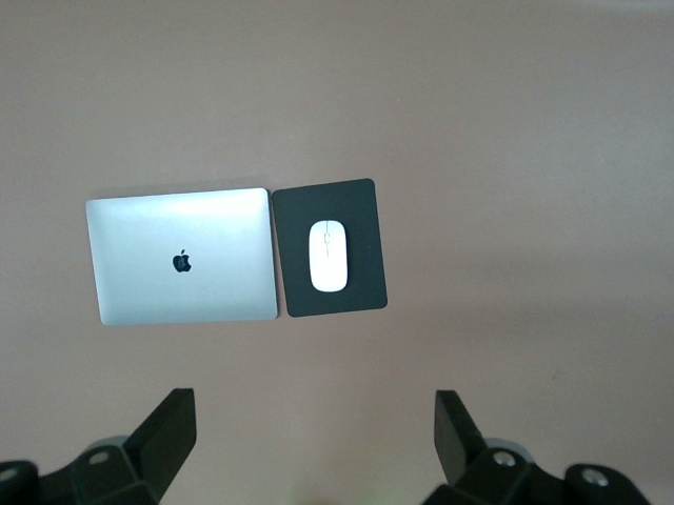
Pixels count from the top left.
After a horizontal flip of the image, would the white mouse sit on the left side of the laptop?
yes
For someone standing behind the camera and looking the same way, is the laptop to their left or right?
left
When packing a bag, which of the white mouse or the laptop is the less bulky item to fit in?
the white mouse
Suppose you set the white mouse and the laptop one over the other. Which one could be fully concealed beneath the other, the white mouse or the laptop?
the white mouse
